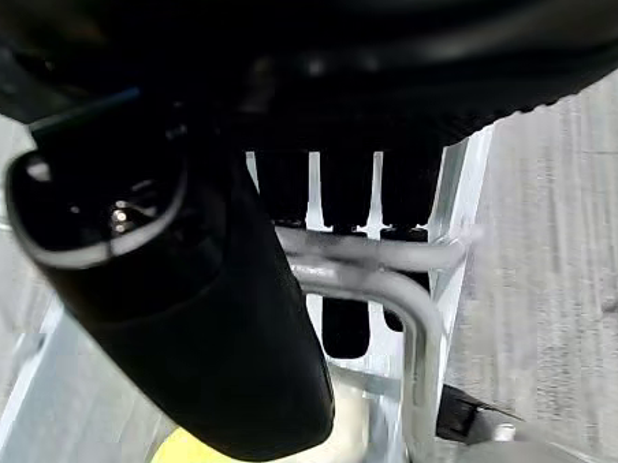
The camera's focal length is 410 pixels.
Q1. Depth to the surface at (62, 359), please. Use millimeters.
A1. ~306 millimeters

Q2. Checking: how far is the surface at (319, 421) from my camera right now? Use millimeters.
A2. ~90 millimeters

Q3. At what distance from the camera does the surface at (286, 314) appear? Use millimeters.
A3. ~70 millimeters

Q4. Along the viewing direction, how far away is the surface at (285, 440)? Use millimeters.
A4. ~86 millimeters

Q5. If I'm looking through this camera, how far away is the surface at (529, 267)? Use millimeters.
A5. ~640 millimeters

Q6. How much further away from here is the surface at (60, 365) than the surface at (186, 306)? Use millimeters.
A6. ~248 millimeters

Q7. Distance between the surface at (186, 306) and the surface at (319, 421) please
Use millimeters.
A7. ~51 millimeters

